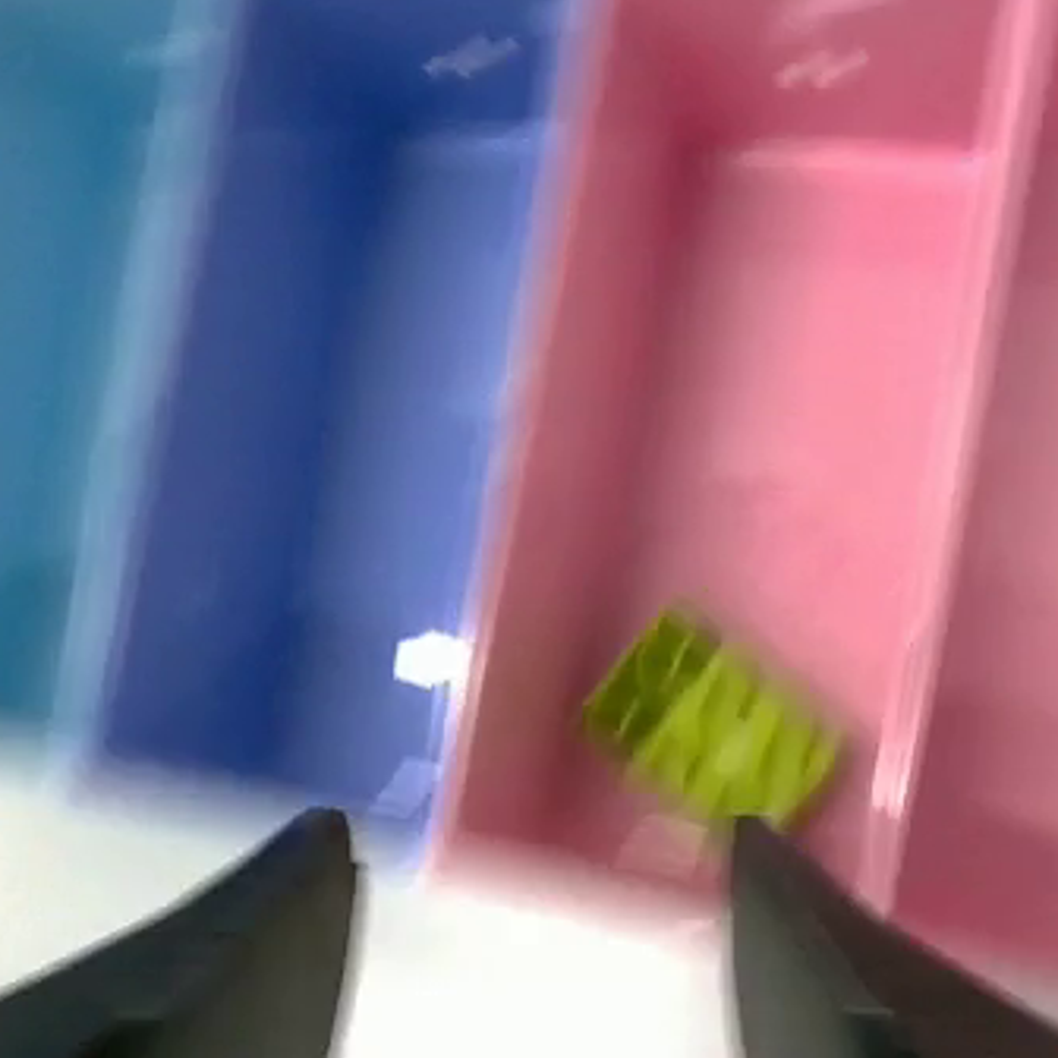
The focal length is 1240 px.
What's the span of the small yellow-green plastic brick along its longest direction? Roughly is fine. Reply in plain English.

I make the small yellow-green plastic brick about 0.05 m.

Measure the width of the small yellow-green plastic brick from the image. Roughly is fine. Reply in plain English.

That'd be about 0.03 m.

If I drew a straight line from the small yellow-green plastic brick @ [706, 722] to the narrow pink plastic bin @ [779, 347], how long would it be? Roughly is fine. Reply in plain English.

Best guess: 0.09 m.

